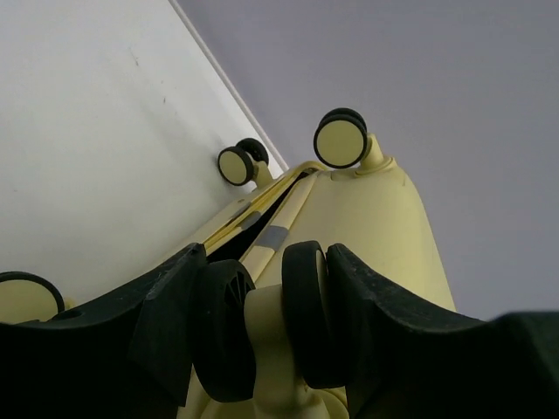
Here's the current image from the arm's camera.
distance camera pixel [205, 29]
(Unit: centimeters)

Maybe 50 cm.

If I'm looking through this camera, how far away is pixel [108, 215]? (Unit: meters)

About 0.32 m.

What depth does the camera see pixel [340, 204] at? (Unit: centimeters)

It's about 27 cm away.

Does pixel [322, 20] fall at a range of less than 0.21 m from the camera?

no

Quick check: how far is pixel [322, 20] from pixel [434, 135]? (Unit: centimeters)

Around 24 cm.

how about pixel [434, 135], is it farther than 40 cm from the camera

yes

